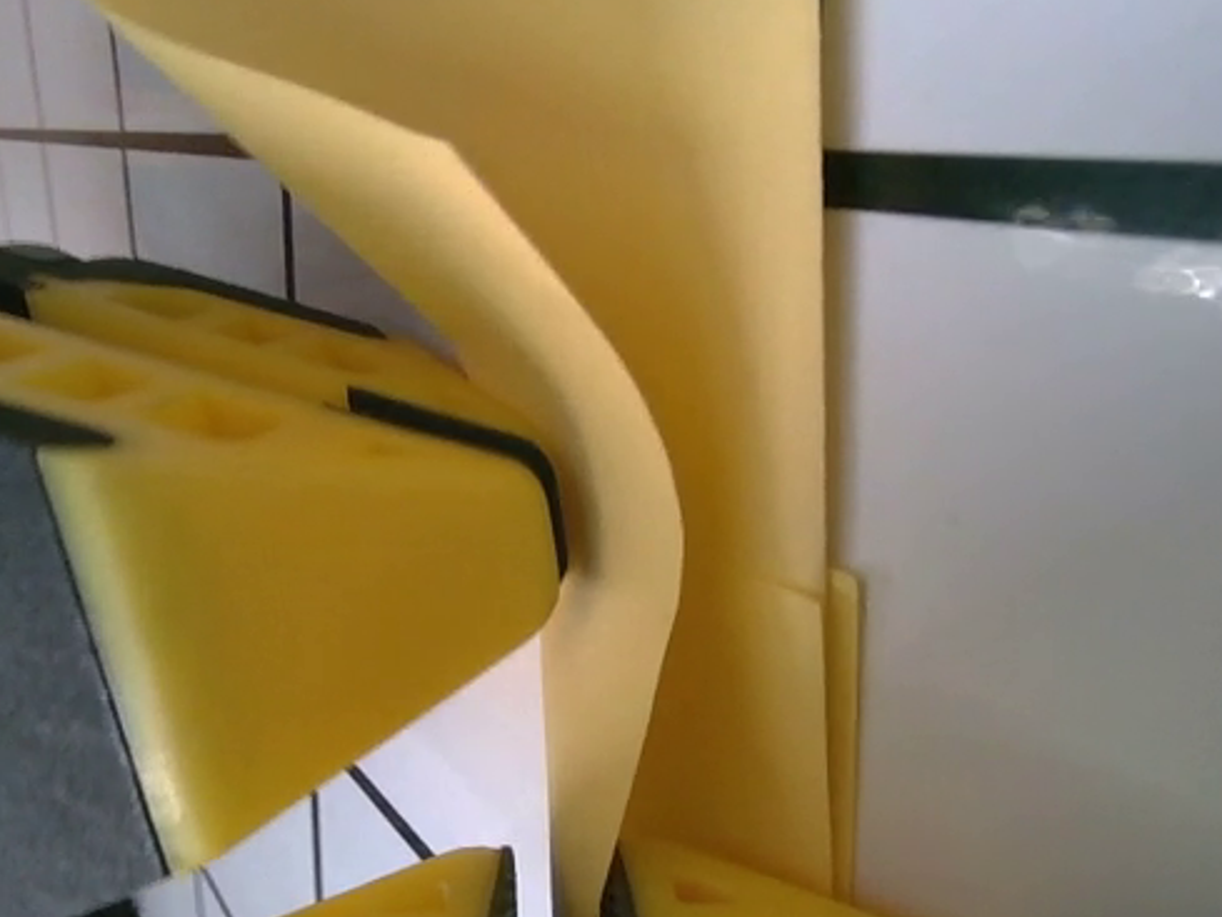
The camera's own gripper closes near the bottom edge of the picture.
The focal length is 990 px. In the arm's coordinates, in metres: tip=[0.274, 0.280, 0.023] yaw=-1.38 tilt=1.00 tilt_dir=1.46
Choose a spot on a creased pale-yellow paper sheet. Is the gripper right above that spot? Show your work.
Creased pale-yellow paper sheet: pixel (553, 121)
Going straight down, the gripper lands at: (560, 894)
Gap right in the picture ≈ -0.004 m
Gap up in the picture ≈ 0.069 m
Picture right, in the arm's axes = (cos(yaw), sin(yaw)) = (cos(-1.38), sin(-1.38)) = (0.190, -0.982)
Picture up, in the arm's axes = (-sin(yaw), cos(yaw)) = (0.982, 0.190)
Move = gap right * picture right + gap up * picture up = -0.004 * (0.190, -0.982) + 0.069 * (0.982, 0.190) = (0.067, 0.017) m
Target = tip + move = (0.274, 0.280) + (0.067, 0.017) = (0.341, 0.297) m
Length of the move = sqrt(0.067^2 + 0.017^2) = 0.069 m
Lined up (within 0.02 m)? 0.069 >= 0.02, so no
